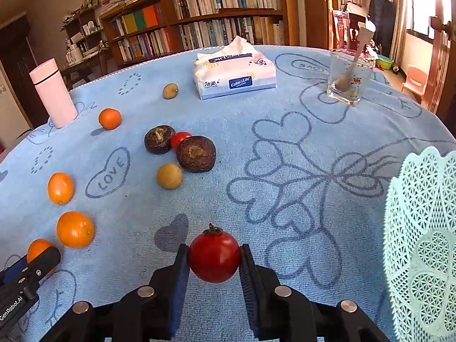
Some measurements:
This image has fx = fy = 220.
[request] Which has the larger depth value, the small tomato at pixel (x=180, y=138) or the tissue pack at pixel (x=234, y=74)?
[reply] The tissue pack.
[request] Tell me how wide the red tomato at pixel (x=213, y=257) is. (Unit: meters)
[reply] 0.03 meters.
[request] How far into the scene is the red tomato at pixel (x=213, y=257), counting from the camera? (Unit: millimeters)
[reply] 107 millimeters.
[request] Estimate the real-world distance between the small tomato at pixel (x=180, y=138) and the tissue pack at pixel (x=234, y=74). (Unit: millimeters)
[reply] 150 millimeters.
